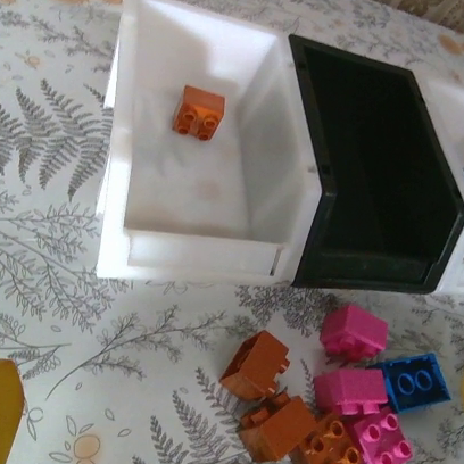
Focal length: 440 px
**Question:** Facing the camera, which way do I nudge the orange-brown brick seen at 282,420 so it gets nearer the blue brick seen at 414,379, my left or right?
**Answer:** Left

**Question:** Scanning the image right to left, which of the blue brick seen at 414,379 or the blocky orange-brown lego seen at 259,359 would the arm reach last?
**Answer:** The blocky orange-brown lego

